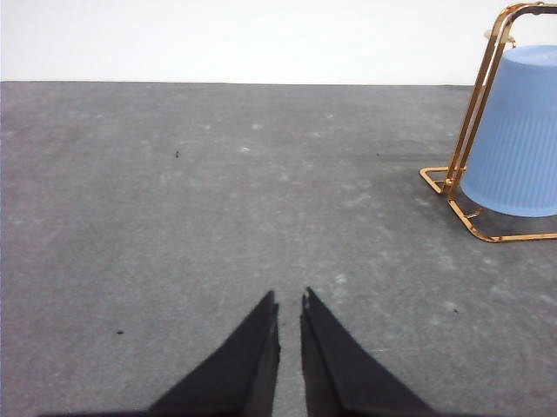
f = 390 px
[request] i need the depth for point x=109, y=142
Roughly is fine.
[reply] 18 in.
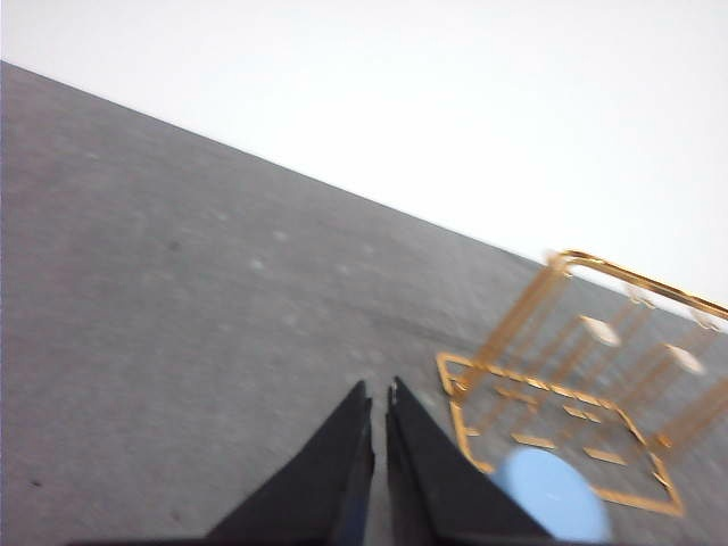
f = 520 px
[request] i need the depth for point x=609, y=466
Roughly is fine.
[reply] 19 in.
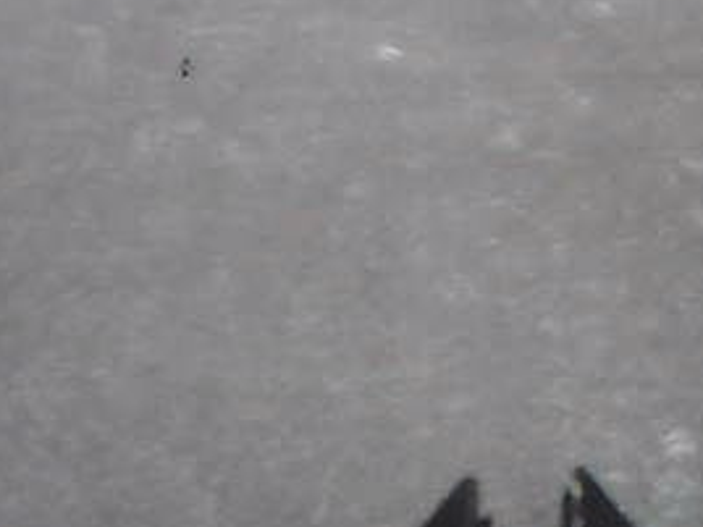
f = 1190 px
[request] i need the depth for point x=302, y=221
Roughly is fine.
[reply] 15 in.
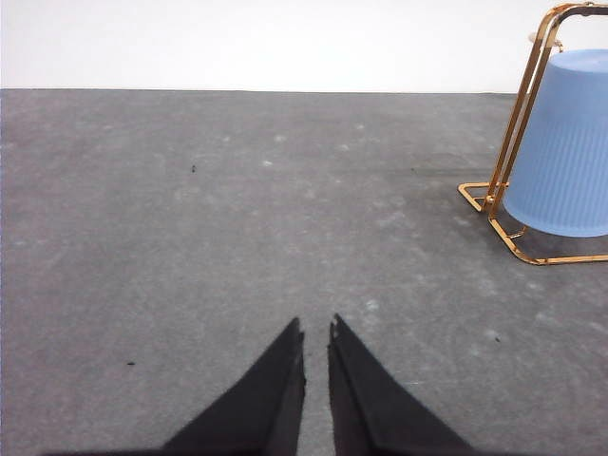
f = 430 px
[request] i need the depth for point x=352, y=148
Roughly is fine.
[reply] 20 in.
